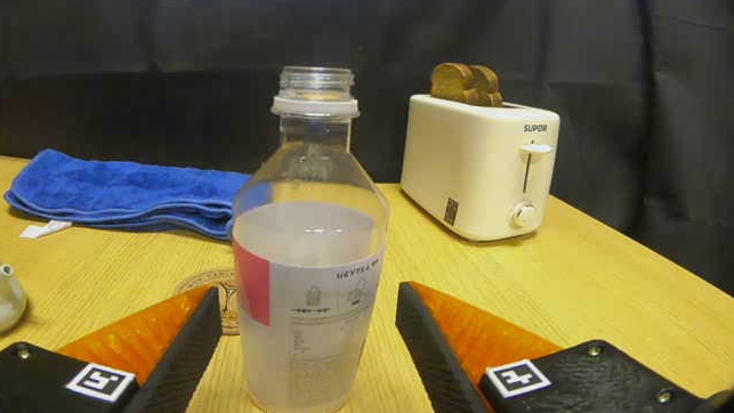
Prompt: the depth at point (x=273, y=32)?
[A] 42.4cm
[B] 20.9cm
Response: A

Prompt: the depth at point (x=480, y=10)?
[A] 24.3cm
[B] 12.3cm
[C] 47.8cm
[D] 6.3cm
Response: C

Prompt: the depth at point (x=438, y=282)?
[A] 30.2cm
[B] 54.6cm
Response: A

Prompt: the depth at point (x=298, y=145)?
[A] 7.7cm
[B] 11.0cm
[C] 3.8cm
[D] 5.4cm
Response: B

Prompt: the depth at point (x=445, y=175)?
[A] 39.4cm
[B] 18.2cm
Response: A

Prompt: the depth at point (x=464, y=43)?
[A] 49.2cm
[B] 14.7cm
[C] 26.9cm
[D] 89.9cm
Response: A

